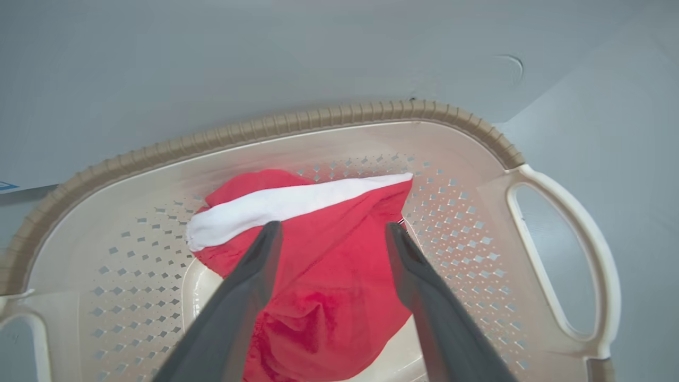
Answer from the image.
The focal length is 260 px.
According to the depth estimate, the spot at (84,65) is 4.5 inches from the camera.
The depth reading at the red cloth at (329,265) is 6.3 inches.
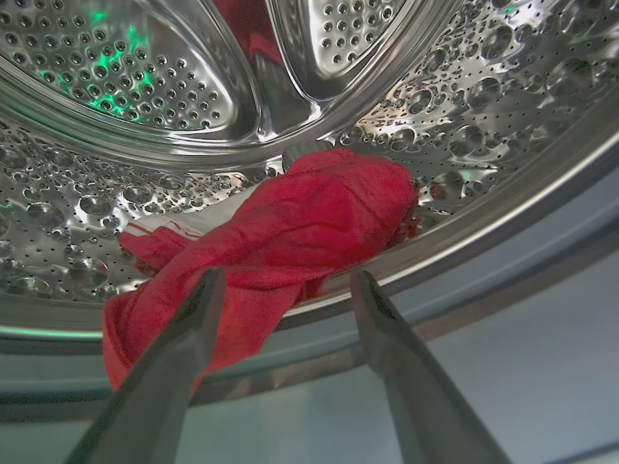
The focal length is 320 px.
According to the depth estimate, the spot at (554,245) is 4.4 inches from the camera.
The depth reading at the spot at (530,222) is 4.6 inches.
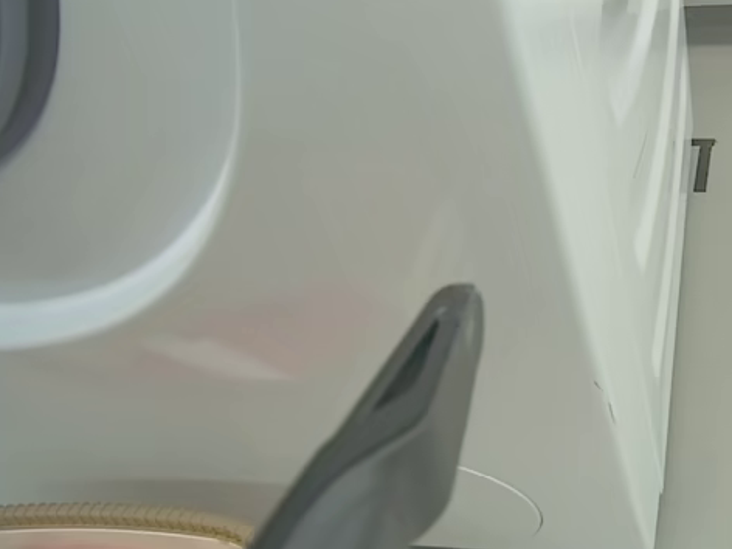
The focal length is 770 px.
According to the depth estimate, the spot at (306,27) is 8.2 inches from the camera.
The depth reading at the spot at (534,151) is 8.4 inches.
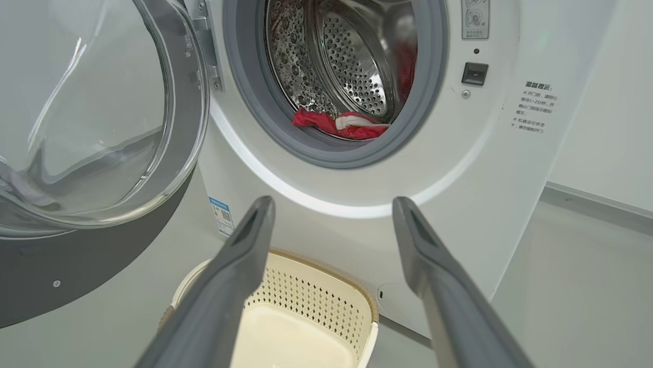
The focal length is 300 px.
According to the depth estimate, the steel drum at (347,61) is 28.7 inches from the camera.
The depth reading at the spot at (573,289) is 24.4 inches.
